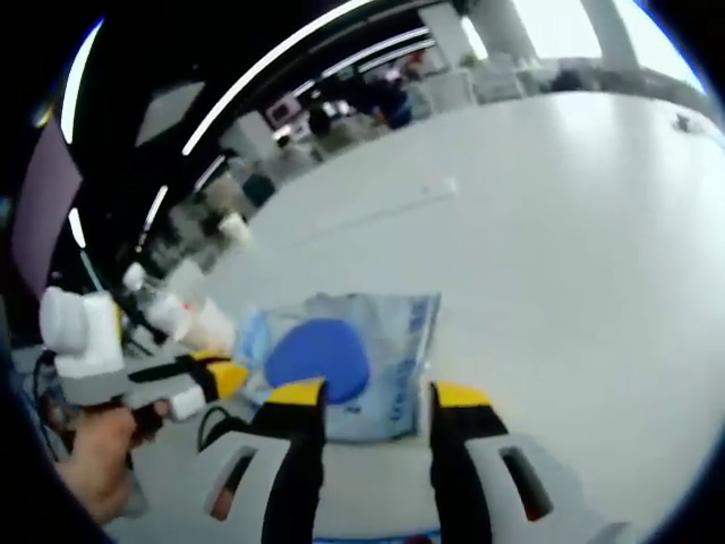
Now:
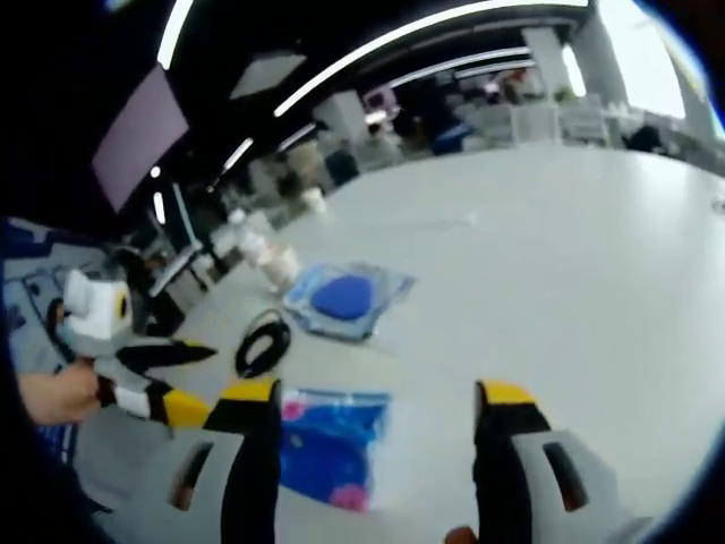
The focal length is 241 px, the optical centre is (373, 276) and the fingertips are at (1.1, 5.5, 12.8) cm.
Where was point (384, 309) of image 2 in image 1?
[417, 370]
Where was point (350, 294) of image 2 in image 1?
[326, 351]
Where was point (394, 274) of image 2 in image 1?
[386, 299]
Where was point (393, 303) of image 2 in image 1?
[421, 352]
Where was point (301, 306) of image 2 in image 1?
[254, 387]
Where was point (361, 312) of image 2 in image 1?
[362, 382]
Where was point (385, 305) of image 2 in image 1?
[413, 361]
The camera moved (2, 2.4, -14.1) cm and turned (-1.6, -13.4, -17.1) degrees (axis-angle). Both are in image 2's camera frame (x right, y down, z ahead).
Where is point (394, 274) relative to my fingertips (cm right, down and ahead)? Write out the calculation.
Same point in image 1: (386, 299)
Lens distortion: small
Without the rotation = (386, 299) rotated by (1.6, 13.4, 17.1) degrees = (437, 305)
Disparity in x = 437 - 394 = 43 px
Pixels from centre = 437 - 373 = 64 px
Depth = (focal length · move right - pixels from centre · move ahead) / disparity = (241 · 2 - 64 · (-14.1)) / 43 = (482 - (-902.4)) / 43 = 1384.4 / 43 = 32.2 cm
Right of the camera = (x - centre x) · depth / focal length = (394 - 373) · 32.2 / 241 = 2.8 cm
Down from the camera = (y - centre y) · depth / focal length = (274 - 276) · 32.2 / 241 = -0.3 cm
From the fingertips = (right, down, depth) - fingertips = (2.8, -0.3, 32.2) - (1.1, 5.5, 12.8) = (1.7, -5.8, 19.4) cm
Would the fingertips close on that exact spot? no
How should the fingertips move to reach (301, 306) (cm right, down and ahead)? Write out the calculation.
Same point in image 1: (254, 387)
Lens distortion: too large to triangulate
Depth ≈ 36.0 cm
Right of the camera ≈ -11.1 cm
Down from the camera ≈ 4.7 cm
From the fingertips = (right, down, depth) - fingertips = (-11.1, 4.7, 36.0) - (1.1, 5.5, 12.8) = (-12.2, -0.8, 23.2) cm
Would the fingertips close on that exact spot? no
